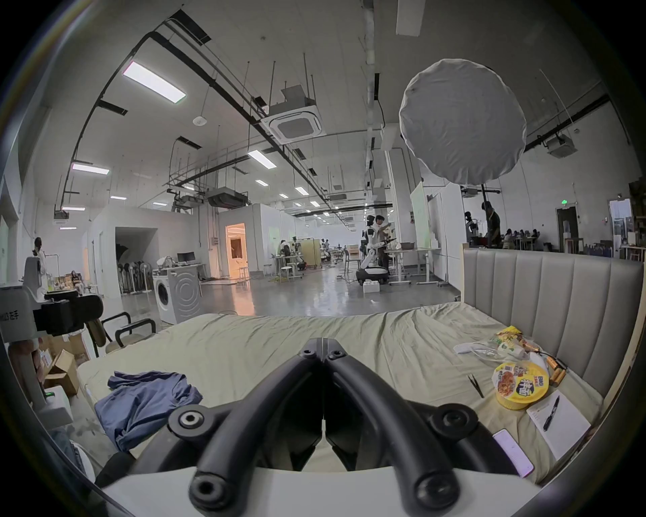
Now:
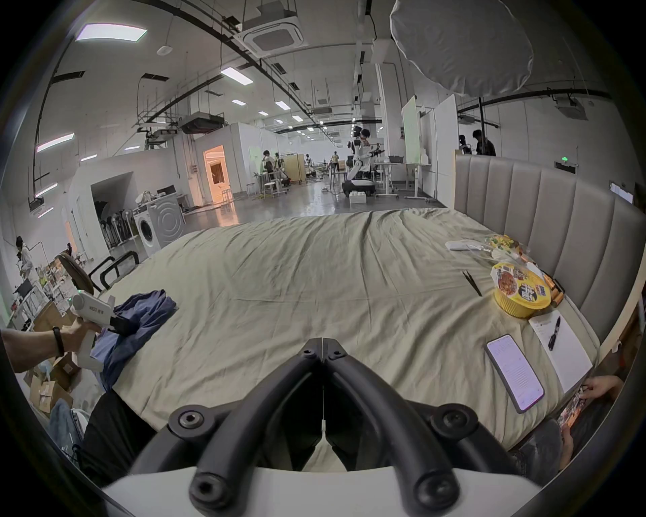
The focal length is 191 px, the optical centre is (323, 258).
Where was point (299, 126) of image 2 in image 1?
[316, 211]
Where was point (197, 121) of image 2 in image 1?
[223, 196]
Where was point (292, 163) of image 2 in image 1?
[309, 247]
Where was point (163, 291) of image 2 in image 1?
[183, 376]
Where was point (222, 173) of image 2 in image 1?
[241, 249]
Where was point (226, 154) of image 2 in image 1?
[246, 231]
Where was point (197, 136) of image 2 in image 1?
[221, 210]
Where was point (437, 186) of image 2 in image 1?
[447, 269]
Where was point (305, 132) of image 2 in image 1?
[321, 217]
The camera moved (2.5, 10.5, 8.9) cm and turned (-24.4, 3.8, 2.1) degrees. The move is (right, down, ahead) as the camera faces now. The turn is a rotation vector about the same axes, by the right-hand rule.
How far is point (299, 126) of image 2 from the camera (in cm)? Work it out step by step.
Same point in image 1: (316, 211)
Lens distortion: too large to triangulate
Depth by eye ≈ 609.2 cm
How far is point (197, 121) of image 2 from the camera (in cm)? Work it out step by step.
Same point in image 1: (223, 196)
Lens distortion: too large to triangulate
Depth by eye ≈ 444.4 cm
